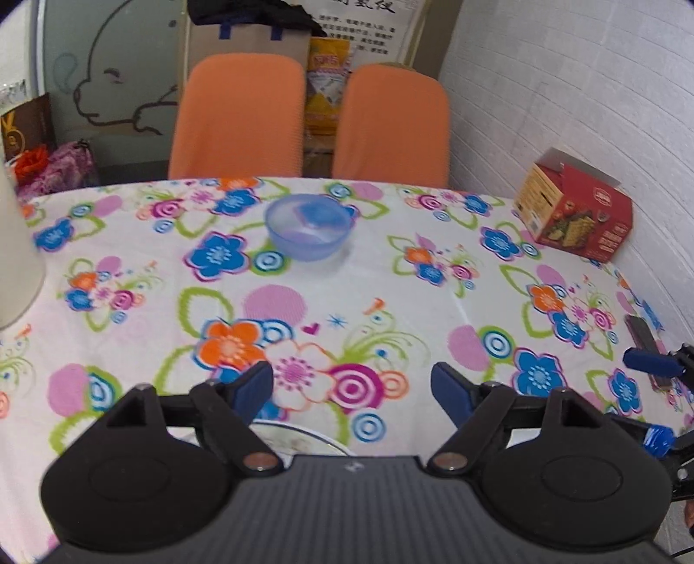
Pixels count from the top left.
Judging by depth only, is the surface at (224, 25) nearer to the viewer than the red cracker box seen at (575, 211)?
no

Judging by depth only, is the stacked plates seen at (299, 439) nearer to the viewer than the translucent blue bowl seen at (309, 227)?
yes

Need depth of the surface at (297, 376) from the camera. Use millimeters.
The depth is 274 millimeters.

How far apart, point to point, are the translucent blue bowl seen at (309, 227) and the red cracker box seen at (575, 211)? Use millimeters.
Roughly 458 millimeters.

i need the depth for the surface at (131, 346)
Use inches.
Close to 9.8 inches.

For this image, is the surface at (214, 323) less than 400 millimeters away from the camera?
yes

